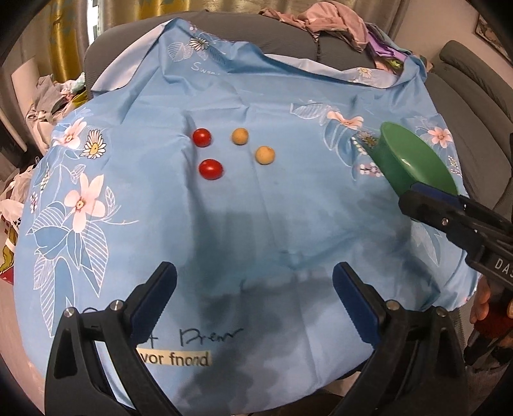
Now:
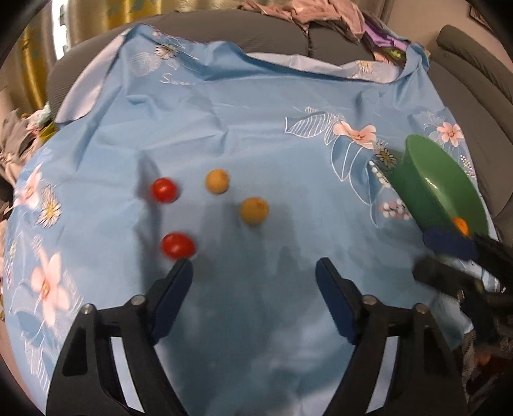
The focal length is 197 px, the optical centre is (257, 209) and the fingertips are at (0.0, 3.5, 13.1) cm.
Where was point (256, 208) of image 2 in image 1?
[267, 152]
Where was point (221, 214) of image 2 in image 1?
[241, 157]
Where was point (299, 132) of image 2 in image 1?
[301, 114]
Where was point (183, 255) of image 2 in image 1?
[215, 174]
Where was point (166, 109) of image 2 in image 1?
[198, 89]
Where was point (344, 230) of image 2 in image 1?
[329, 178]
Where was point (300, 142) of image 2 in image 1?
[300, 121]
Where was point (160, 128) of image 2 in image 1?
[196, 99]
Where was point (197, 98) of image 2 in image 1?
[224, 83]
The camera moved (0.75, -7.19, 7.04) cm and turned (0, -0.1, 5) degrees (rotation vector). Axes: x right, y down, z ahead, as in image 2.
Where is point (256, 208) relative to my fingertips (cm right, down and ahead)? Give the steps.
Match in image 1: (267, 152)
Lens distortion: small
Corrected for the turn = (267, 152) rotated by (0, 0.1, -5) degrees = (262, 151)
Disparity in y = 151 - 208 = -57 px
Pixels from centre = 151 - 209 = -58 px
Depth = (focal length * move down - pixels from centre * move ahead) / disparity = (197 * (-7.19) - (-58) * 7.04) / (-57) = (-1416.43 - (-408.32)) / (-57) = -1008.11 / (-57) = 17.7 cm
Right of the camera = (x - centre x) * depth / focal length = (256 - 257) * 17.7 / 197 = -0.1 cm
Down from the camera = (y - centre y) * depth / focal length = (208 - 209) * 17.7 / 197 = -0.1 cm
Offset = (right, down, depth) - fingertips = (-0.1, -0.1, 17.7) - (0.0, 3.5, 13.1) = (-0.1, -3.6, 4.6) cm
Between the fingers? no
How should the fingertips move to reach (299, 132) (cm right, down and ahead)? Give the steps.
Match in image 1: (301, 114)
Lens distortion: too large to triangulate
Estimated depth ~ 23.8 cm
Right of the camera ~ 5.5 cm
Down from the camera ~ -10.0 cm
Offset = (right, down, depth) - fingertips = (5.5, -10.0, 23.8) - (0.0, 3.5, 13.1) = (5.5, -13.5, 10.7) cm
Between the fingers? no
